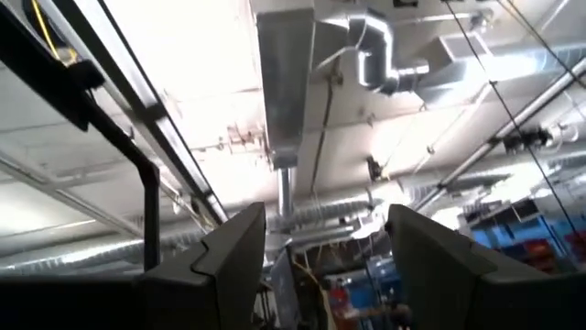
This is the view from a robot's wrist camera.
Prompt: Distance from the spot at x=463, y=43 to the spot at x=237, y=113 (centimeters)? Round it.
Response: 206

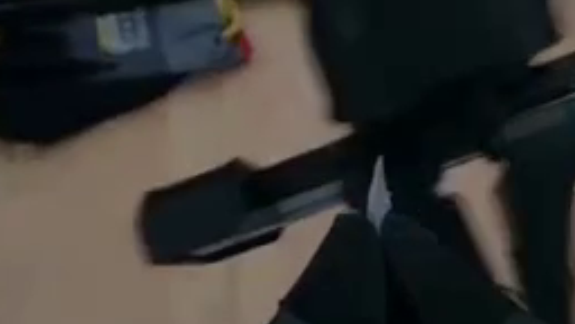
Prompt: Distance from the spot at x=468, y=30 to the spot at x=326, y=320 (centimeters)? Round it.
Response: 13

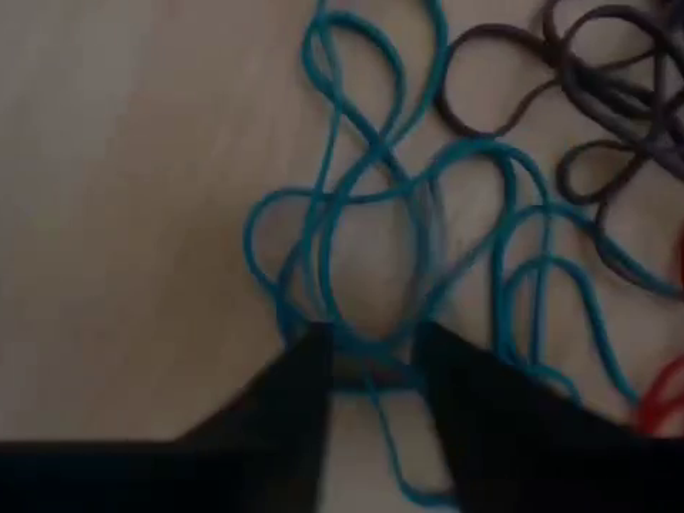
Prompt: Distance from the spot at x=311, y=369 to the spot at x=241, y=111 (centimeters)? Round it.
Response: 7

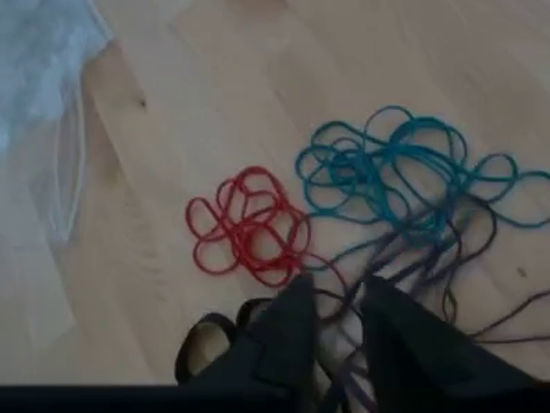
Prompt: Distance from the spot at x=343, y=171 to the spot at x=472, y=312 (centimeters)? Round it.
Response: 11

